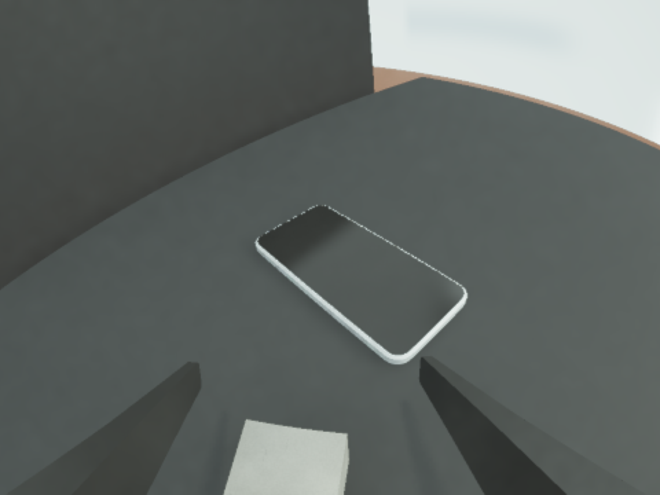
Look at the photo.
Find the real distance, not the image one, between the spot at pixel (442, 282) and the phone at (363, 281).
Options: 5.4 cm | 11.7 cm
5.4 cm
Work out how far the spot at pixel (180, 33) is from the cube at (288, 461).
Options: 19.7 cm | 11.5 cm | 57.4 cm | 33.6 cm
57.4 cm
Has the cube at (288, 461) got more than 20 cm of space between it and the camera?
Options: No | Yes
No
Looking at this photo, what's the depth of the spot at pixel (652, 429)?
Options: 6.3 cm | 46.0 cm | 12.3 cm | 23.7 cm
12.3 cm
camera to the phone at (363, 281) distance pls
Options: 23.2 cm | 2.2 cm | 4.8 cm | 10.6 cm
23.2 cm
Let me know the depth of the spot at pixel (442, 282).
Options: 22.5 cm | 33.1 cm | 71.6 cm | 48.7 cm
22.5 cm
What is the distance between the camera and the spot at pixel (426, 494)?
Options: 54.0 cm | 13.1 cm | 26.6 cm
13.1 cm
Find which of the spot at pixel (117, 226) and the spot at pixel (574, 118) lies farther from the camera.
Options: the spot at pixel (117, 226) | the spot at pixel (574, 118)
the spot at pixel (574, 118)
